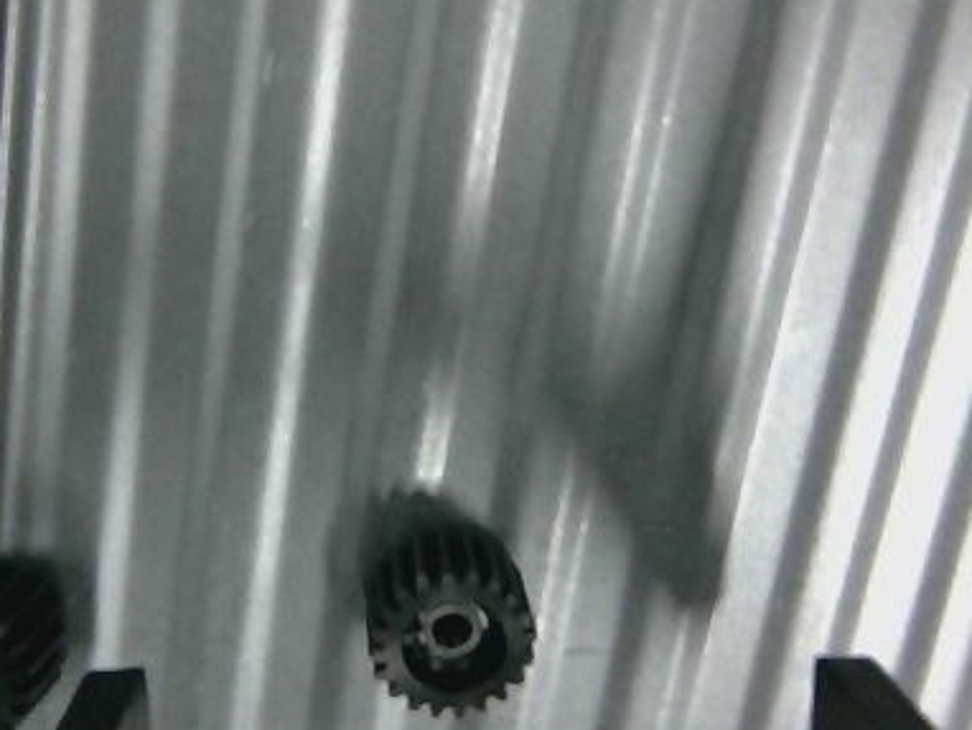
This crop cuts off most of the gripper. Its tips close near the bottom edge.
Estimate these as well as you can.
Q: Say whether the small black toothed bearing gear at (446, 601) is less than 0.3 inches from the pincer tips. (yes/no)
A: No.
